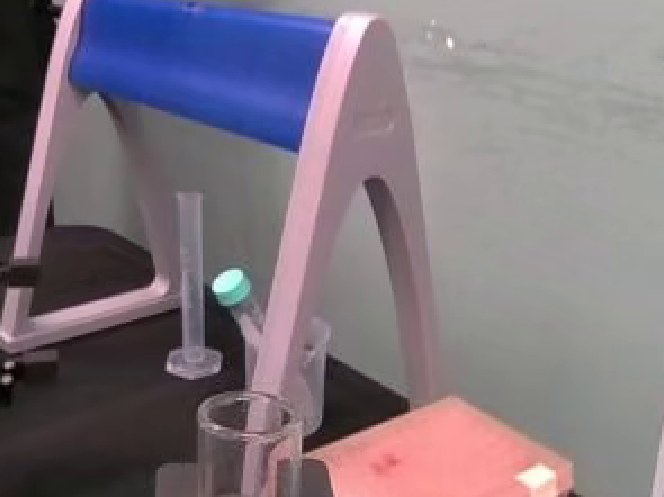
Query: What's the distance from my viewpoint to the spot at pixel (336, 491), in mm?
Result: Around 445mm
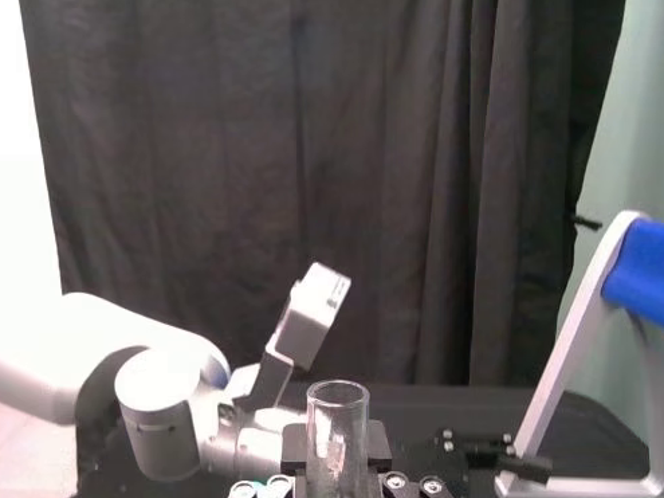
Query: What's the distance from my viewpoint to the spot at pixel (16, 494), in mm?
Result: Around 1414mm
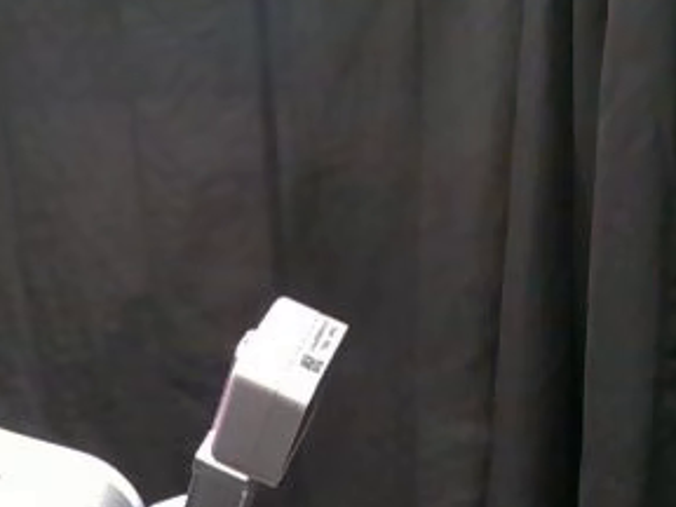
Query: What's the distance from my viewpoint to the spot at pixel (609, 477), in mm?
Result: Around 843mm
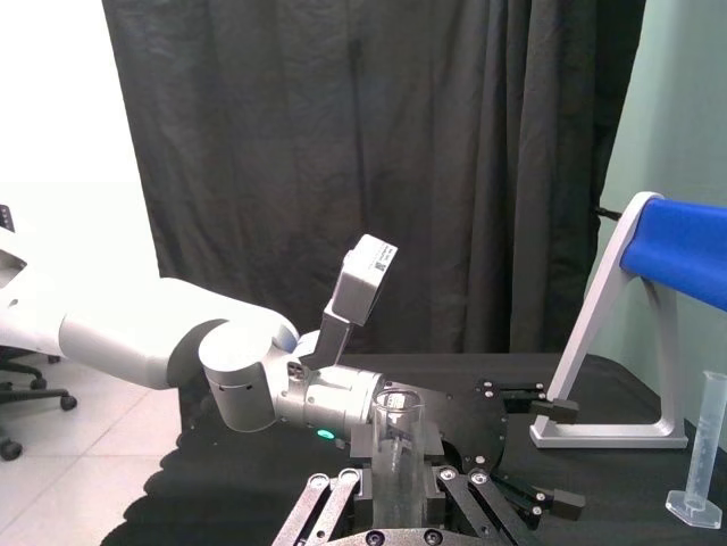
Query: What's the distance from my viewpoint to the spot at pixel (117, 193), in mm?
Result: Around 1928mm
